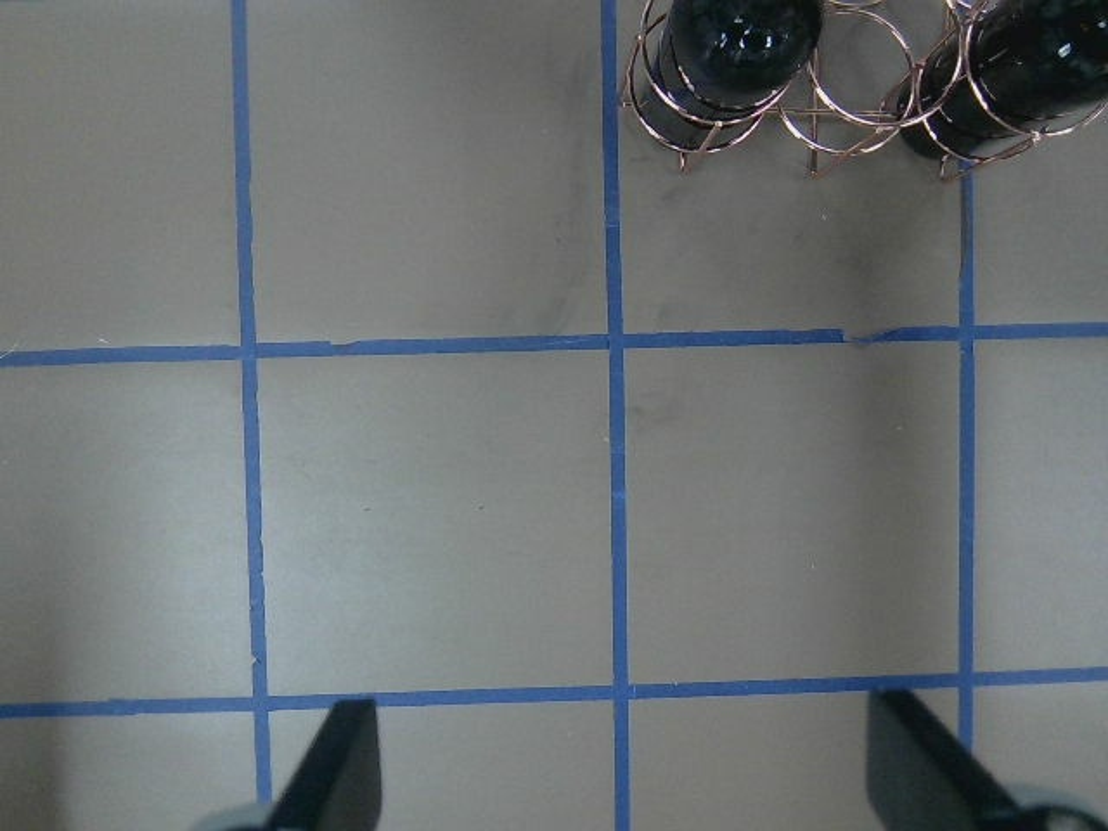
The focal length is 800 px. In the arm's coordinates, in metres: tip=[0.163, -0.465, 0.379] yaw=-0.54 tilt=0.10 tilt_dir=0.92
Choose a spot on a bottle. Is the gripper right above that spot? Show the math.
Bottle: pixel (1036, 51)
Where the gripper would land: (572, 507)
Offset right in the image ~ 0.221 m
Offset up in the image ~ 0.230 m
Image right, in the arm's axes = (cos(yaw), sin(yaw)) = (cos(-0.54), sin(-0.54)) = (0.858, -0.514)
Image up, in the arm's axes = (-sin(yaw), cos(yaw)) = (0.514, 0.858)
Move = offset right * image right + offset up * image up = 0.221 * (0.858, -0.514) + 0.230 * (0.514, 0.858) = (0.308, 0.084) m
Goal = tip + move = (0.163, -0.465) + (0.308, 0.084) = (0.471, -0.381) m
Length of the move = sqrt(0.308**2 + 0.084**2) = 0.319 m
Lined up (within 0.02 m)? 0.319 >= 0.02, so no
